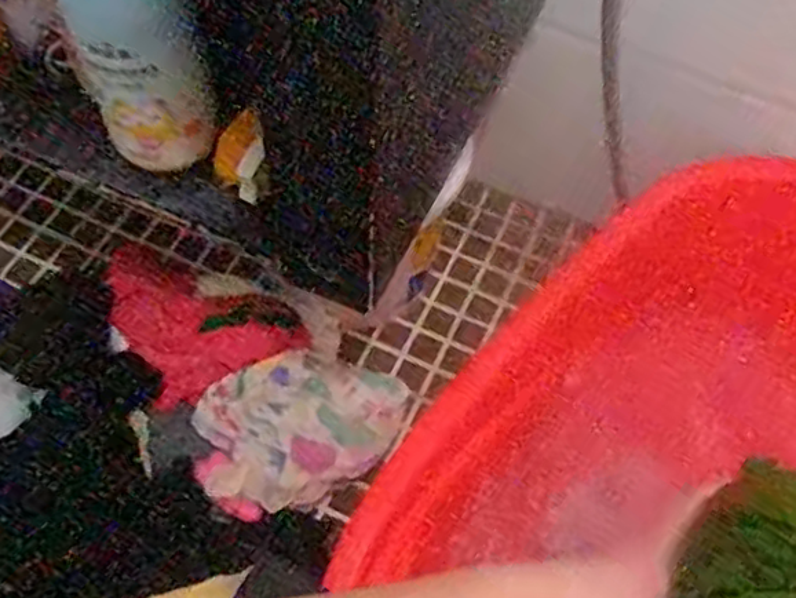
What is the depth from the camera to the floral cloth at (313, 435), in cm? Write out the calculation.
Edge pixels: (191, 416), (404, 416)
True size across the line of sight ≈ 23.2 cm
Size in the image = 404 - 191 = 213 px
Focal length ≈ 830 px
Distance = focal length * true size / size in the image = 830 * 23.2 / 213 = 90.4 cm
